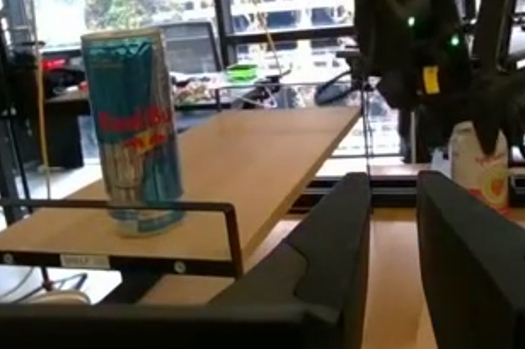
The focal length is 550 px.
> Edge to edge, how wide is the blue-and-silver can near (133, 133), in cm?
5 cm or so.
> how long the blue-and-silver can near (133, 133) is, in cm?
It measures roughly 13 cm.
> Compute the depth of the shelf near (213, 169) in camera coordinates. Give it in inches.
Its depth is about 19 in.
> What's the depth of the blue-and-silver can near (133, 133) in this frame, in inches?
About 14 in from the camera.
